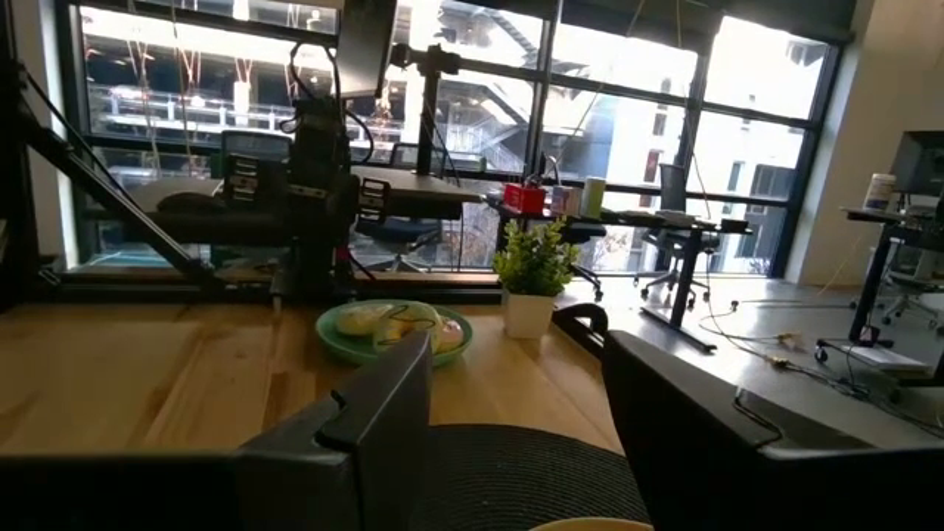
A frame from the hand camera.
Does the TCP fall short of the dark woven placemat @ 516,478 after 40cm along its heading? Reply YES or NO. NO.
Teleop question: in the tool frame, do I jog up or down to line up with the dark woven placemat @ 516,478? Down.
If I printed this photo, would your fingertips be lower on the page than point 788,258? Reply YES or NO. YES.
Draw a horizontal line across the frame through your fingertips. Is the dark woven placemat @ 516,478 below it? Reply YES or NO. YES.
